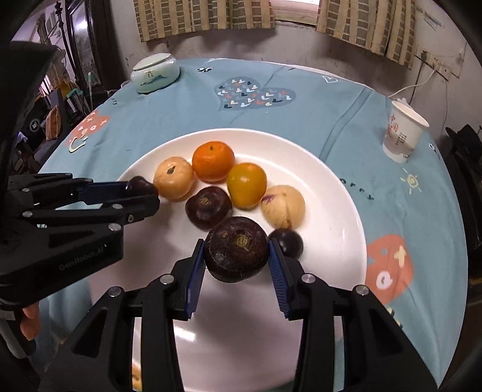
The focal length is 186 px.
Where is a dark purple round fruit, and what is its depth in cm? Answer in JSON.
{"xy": [237, 249], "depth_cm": 10.4}
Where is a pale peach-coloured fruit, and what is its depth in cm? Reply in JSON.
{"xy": [174, 178], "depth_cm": 17.2}
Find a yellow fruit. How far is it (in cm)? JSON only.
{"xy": [246, 185], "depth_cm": 16.0}
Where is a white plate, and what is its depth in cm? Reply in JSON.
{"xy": [331, 181], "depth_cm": 16.1}
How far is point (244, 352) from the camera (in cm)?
10.8
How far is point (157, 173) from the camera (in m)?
0.177
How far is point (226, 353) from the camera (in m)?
0.108
